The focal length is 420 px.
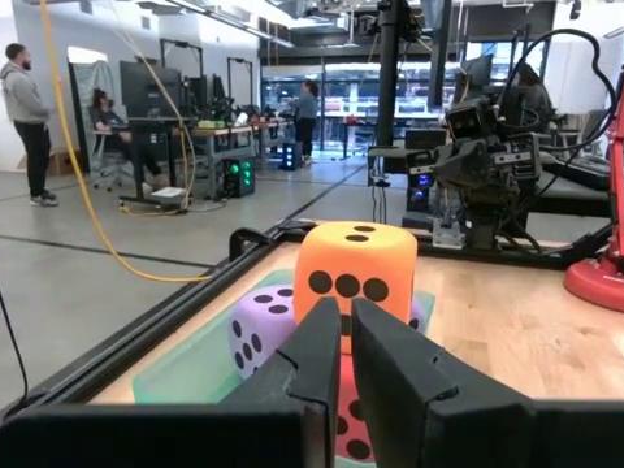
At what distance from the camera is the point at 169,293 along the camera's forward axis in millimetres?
2527

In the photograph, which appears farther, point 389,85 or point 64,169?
point 64,169

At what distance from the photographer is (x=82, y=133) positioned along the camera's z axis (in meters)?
5.219

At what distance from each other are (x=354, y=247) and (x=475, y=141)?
0.351 metres

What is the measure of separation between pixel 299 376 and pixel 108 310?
254.3 cm

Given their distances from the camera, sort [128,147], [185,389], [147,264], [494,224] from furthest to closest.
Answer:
[128,147], [147,264], [494,224], [185,389]

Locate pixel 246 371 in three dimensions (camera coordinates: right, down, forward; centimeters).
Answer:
(-6.2, 12.9, 39.4)

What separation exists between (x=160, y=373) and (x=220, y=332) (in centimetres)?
7.4

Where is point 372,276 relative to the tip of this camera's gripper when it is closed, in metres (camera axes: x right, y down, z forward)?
(0.032, 0.008, 0.174)

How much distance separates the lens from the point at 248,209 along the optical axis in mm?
4459

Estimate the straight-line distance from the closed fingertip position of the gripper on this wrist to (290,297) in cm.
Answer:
28.5

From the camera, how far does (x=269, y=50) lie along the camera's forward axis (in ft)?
18.758

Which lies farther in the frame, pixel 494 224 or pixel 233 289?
pixel 494 224

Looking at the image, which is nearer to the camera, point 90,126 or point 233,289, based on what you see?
point 233,289

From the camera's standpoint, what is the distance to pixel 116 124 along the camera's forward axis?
4.552 meters

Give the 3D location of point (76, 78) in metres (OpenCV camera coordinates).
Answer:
(-2.904, -1.912, 5.103)

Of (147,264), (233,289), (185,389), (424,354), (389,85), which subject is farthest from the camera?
(147,264)

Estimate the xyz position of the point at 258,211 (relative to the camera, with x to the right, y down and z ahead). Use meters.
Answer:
(-0.573, -0.240, 4.464)

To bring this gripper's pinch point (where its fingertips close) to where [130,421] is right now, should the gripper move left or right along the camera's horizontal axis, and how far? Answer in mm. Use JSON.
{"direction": "left", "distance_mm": 23}

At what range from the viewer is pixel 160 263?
2995 millimetres

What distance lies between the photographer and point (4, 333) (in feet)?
6.818

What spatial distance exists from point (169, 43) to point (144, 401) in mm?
5924

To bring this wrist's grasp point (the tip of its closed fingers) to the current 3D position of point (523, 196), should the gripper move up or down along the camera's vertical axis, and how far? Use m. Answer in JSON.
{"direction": "up", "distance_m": 0.083}

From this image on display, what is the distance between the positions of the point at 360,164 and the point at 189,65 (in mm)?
2645

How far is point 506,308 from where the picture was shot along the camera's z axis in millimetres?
563

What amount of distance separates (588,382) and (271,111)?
5.739m

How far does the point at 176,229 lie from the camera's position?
379.6cm
